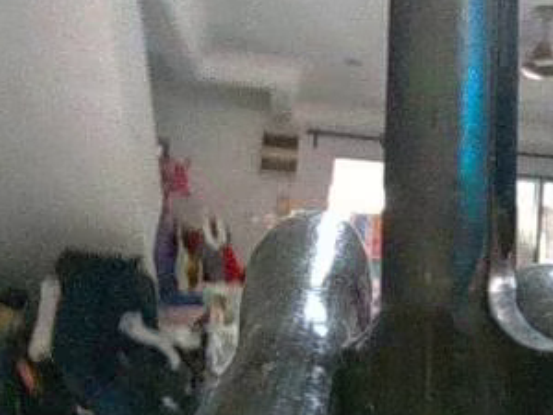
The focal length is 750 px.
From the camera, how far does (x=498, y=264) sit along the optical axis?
0.066 meters

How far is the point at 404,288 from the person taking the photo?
0.066 m

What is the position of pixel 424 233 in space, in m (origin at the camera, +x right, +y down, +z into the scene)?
(0.013, 0.002, 0.066)

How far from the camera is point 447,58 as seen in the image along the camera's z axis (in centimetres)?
6.8

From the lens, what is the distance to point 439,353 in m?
0.064

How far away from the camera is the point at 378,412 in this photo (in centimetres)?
6.6

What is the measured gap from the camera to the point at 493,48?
0.070 m

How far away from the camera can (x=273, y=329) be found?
2.94 inches

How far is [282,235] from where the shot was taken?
10.3 cm

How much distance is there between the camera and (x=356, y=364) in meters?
0.068
